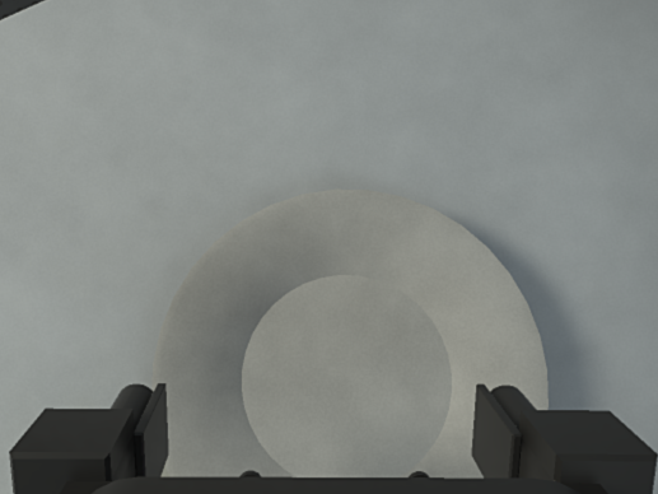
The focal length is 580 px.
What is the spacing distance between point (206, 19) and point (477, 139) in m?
0.125

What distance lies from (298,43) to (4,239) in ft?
0.475

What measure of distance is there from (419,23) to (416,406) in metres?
0.158

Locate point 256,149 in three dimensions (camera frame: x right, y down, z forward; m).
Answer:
(-0.030, -0.040, 0.238)

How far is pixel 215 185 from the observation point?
0.235m

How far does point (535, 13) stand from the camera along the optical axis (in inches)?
10.08

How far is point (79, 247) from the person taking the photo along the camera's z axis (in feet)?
0.745

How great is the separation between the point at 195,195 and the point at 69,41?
3.33 inches

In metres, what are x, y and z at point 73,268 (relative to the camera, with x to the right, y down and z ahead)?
(-0.102, 0.008, 0.226)

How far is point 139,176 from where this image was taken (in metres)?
0.232

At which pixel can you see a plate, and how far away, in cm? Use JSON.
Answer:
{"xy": [341, 343], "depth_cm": 23.0}

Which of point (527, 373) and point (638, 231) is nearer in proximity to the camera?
point (527, 373)

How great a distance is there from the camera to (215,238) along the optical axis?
0.233 meters

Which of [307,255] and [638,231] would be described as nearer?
[307,255]

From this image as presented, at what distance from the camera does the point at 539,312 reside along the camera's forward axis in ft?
0.799

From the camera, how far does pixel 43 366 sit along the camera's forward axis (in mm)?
221

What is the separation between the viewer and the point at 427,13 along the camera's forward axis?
251 mm
